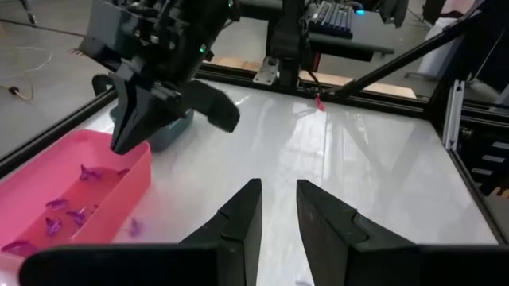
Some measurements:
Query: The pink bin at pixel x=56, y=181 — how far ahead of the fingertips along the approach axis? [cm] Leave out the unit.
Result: 21.5
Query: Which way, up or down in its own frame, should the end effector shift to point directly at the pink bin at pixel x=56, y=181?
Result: down
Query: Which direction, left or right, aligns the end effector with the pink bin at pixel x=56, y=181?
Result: left
